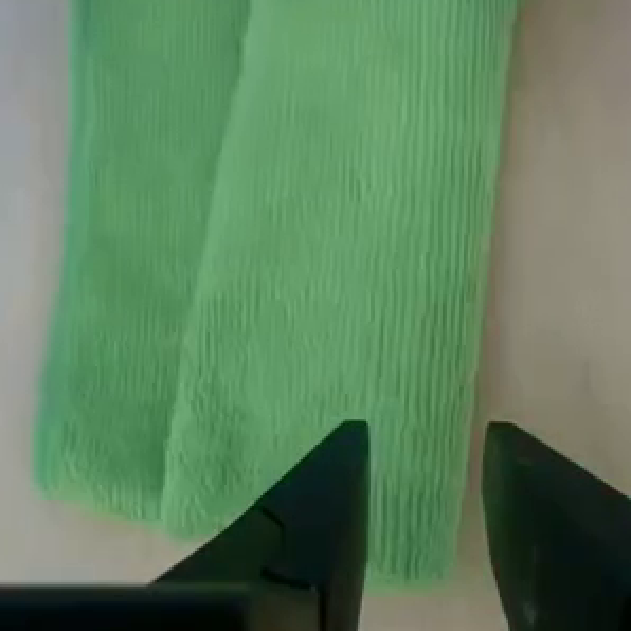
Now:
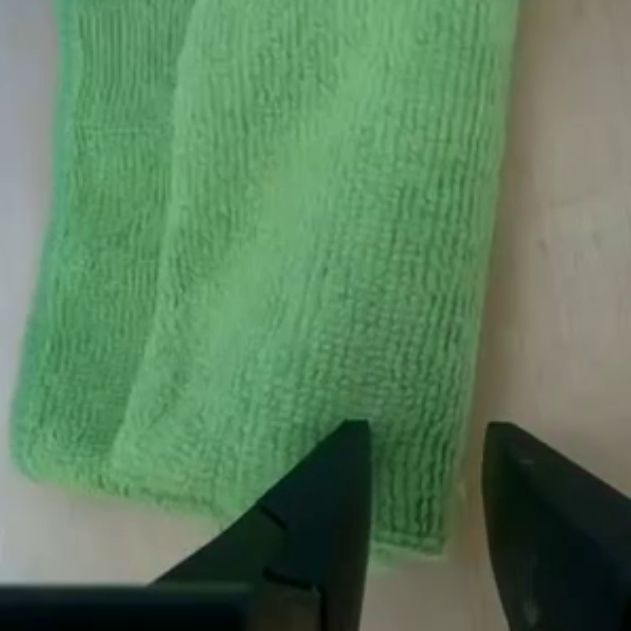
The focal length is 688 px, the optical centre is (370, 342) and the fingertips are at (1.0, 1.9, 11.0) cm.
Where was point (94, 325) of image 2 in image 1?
[113, 364]
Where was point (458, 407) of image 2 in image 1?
[455, 455]
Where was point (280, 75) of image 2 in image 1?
[313, 182]
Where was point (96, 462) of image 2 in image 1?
[115, 491]
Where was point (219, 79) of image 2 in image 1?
[260, 181]
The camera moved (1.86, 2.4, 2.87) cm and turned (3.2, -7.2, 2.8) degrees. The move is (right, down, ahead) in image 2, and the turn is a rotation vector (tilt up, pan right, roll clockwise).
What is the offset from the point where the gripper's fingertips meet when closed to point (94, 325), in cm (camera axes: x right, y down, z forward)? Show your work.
Same point in image 1: (113, 364)
Lens distortion: small
Without the rotation = (113, 364) rotated by (-3.2, 7.2, -2.8) degrees = (209, 411)
Disparity in x = 209 - 94 = 115 px
Pixels from centre = 209 - 370 = -161 px
Depth = (focal length * move right - pixels from centre * move ahead) / disparity = (688 * 1.86 - (-161) * 2.87) / 115 = (1279.68 - (-462.07)) / 115 = 1741.75 / 115 = 15.1 cm
Right of the camera = (x - centre x) * depth / focal length = (94 - 370) * 15.1 / 688 = -6.1 cm
Down from the camera = (y - centre y) * depth / focal length = (325 - 342) * 15.1 / 688 = -0.4 cm
Offset = (right, down, depth) - fingertips = (-6.1, -0.4, 15.1) - (1.0, 1.9, 11.0) = (-7.1, -2.3, 4.1) cm
Between the fingers? no
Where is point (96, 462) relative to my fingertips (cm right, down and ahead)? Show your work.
Same point in image 1: (115, 491)
Lens distortion: small
Without the rotation = (115, 491) rotated by (-3.2, 7.2, -2.8) degrees = (215, 535)
Disparity in x = 215 - 96 = 119 px
Pixels from centre = 215 - 370 = -155 px
Depth = (focal length * move right - pixels from centre * move ahead) / disparity = (688 * 1.86 - (-155) * 2.87) / 119 = (1279.68 - (-444.85)) / 119 = 1724.53 / 119 = 14.5 cm
Right of the camera = (x - centre x) * depth / focal length = (96 - 370) * 14.5 / 688 = -5.8 cm
Down from the camera = (y - centre y) * depth / focal length = (462 - 342) * 14.5 / 688 = 2.5 cm
Offset = (right, down, depth) - fingertips = (-5.8, 2.5, 14.5) - (1.0, 1.9, 11.0) = (-6.8, 0.6, 3.5) cm
Between the fingers? no
